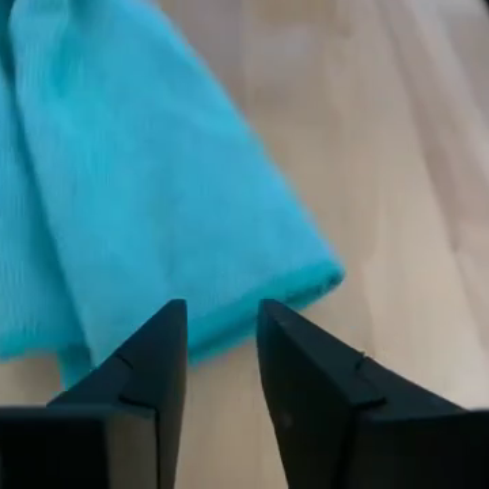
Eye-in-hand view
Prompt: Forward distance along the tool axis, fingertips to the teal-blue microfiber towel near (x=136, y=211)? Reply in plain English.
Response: Approx. 2 inches.

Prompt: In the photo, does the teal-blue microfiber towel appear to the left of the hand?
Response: yes

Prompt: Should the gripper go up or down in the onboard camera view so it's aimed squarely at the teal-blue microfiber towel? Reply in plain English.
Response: Up, in the image.

